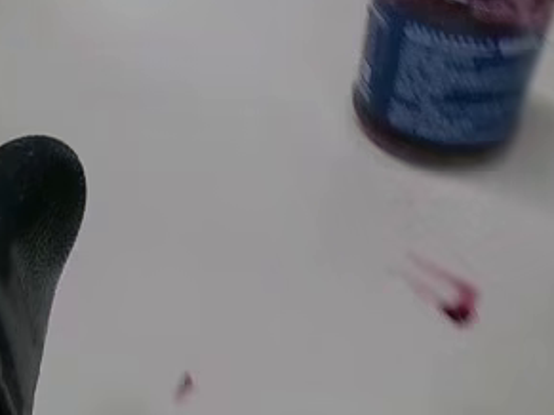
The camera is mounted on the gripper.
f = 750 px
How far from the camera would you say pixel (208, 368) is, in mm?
183 mm
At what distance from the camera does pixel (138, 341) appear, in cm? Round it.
19 cm
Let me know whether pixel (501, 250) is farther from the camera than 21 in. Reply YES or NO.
NO
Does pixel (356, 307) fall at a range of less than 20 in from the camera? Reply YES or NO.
YES
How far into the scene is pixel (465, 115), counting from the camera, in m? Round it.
0.24 m
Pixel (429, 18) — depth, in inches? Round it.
9 in
